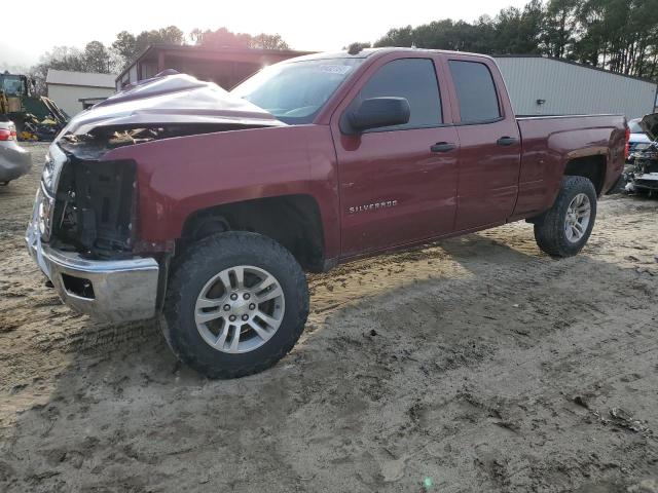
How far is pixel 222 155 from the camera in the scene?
2.86 meters

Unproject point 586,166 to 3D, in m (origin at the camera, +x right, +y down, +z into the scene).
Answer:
(2.88, -0.89, 5.79)

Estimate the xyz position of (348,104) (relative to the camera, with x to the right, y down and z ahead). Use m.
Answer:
(0.13, -0.95, 3.45)

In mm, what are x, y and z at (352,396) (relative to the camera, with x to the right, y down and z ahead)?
(130, 847, 2906)

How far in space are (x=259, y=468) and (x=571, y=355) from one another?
7.31 ft

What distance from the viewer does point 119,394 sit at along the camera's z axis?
2.88 m

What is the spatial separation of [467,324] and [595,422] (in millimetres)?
1313

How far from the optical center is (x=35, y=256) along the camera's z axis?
312 cm

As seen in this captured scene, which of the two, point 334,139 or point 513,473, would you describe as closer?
point 513,473

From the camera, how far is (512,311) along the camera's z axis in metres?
4.17

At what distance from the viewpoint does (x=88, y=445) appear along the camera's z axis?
246 cm

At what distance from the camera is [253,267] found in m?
2.98

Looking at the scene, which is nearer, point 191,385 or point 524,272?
point 191,385

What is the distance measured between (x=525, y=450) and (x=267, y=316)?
5.11ft

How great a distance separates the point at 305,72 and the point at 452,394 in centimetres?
259

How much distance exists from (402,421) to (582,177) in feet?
13.3

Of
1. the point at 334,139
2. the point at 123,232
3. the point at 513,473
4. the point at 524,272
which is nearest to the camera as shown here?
the point at 513,473

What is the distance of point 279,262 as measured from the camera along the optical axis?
307 cm

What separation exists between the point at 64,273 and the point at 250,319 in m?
1.03

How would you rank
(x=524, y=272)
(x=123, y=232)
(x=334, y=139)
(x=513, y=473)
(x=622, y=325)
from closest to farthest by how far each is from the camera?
(x=513, y=473), (x=123, y=232), (x=334, y=139), (x=622, y=325), (x=524, y=272)

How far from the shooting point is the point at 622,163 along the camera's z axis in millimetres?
5855

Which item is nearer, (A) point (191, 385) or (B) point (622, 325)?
(A) point (191, 385)

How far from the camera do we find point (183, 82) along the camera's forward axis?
353 cm
